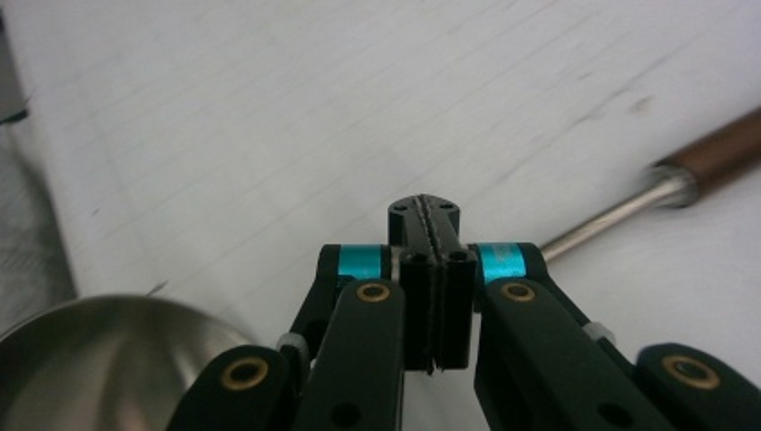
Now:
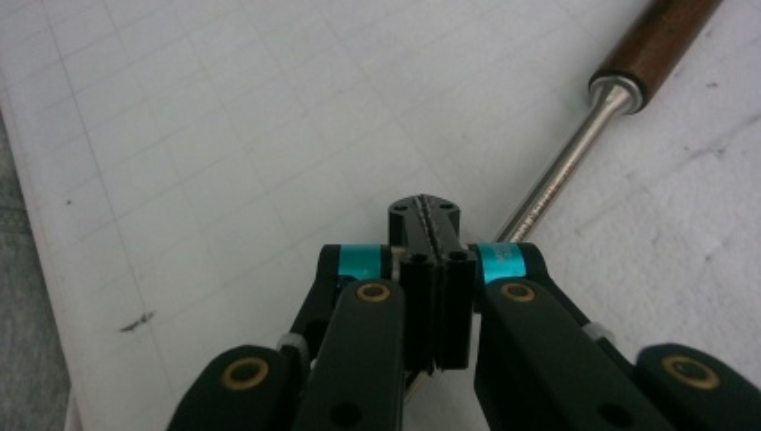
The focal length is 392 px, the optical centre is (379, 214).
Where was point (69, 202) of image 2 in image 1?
[95, 212]
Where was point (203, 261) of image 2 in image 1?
[207, 239]
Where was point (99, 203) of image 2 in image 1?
[121, 210]
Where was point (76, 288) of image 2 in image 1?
[99, 273]
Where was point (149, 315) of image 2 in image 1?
[162, 284]
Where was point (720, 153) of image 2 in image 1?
[598, 119]
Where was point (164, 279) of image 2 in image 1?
[174, 257]
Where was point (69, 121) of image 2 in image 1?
[97, 156]
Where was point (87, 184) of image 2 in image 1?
[110, 197]
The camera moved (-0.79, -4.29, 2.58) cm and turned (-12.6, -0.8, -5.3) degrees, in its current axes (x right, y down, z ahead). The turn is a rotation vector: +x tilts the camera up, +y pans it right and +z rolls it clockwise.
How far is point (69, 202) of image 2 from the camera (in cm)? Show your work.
Same point in image 1: (95, 212)
Lens distortion: small
With the camera's turn undone = (95, 212) rotated by (12.6, 0.8, 5.3) degrees = (99, 98)
Disparity in y = 98 - 202 = -104 px
Pixels from centre = 98 - 214 = -116 px
Depth = (focal length * move down - pixels from centre * move ahead) / disparity = (392 * (-4.29) - (-116) * 2.58) / (-104) = (-1681.68 - (-299.28)) / (-104) = -1382.4 / (-104) = 13.3 cm
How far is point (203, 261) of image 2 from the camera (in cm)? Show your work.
Same point in image 1: (207, 239)
Lens distortion: small
With the camera's turn undone = (207, 239) rotated by (12.6, 0.8, 5.3) degrees = (213, 136)
Disparity in y = 136 - 261 = -125 px
Pixels from centre = 136 - 214 = -78 px
Depth = (focal length * move down - pixels from centre * move ahead) / disparity = (392 * (-4.29) - (-78) * 2.58) / (-125) = (-1681.68 - (-201.24)) / (-125) = -1480.44 / (-125) = 11.8 cm
